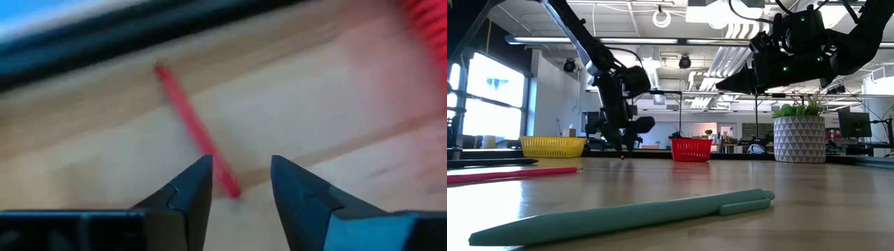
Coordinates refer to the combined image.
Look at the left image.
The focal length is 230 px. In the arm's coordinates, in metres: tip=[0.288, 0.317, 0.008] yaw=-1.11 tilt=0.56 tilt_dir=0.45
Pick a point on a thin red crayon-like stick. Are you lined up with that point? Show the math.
Thin red crayon-like stick: at (196, 125)
Spot straight below the gripper: (242, 168)
Error right in the picture ≈ -0.026 m
Error up in the picture ≈ 0.024 m
Picture right, in the arm's axes = (cos(yaw), sin(yaw)) = (cos(-1.11), sin(-1.11)) = (0.445, -0.896)
Picture up, in the arm's axes = (-sin(yaw), cos(yaw)) = (0.896, 0.445)
Move = error right × picture right + error up × picture up = -0.026 × (0.445, -0.896) + 0.024 × (0.896, 0.445) = (0.010, 0.034) m
New position = tip + move = (0.288, 0.317) + (0.010, 0.034) = (0.298, 0.351) m
Distance to move = √(0.010² + 0.034²) = 0.035 m
Lined up (within 0.02 m)? 0.035 ≥ 0.02, so no
